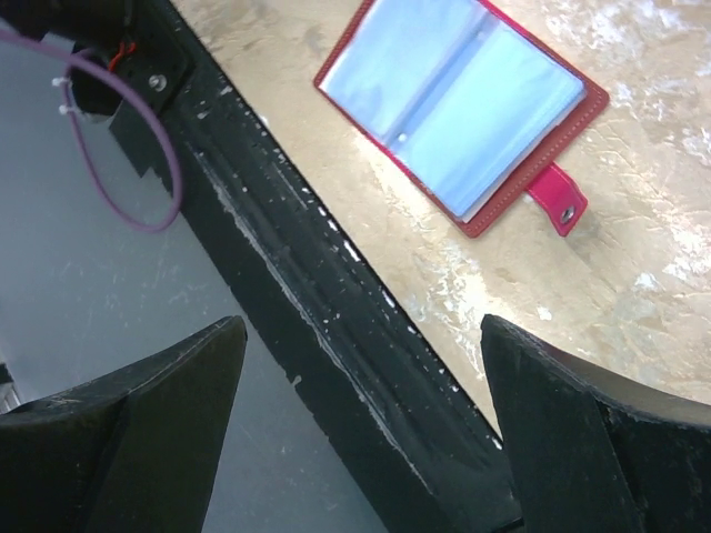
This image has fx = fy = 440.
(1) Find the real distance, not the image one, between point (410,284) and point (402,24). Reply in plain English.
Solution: It's about 16.1 centimetres.
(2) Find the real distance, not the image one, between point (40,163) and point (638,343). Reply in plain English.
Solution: It's about 57.8 centimetres.
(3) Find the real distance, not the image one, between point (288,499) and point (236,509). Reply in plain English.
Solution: It's about 6.5 centimetres.
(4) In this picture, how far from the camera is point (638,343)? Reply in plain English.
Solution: The camera is 23.3 centimetres from point (638,343).
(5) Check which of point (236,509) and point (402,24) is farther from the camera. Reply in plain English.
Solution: Point (236,509) lies farther out.
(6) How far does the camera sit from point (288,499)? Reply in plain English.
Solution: About 35.6 centimetres from the camera.
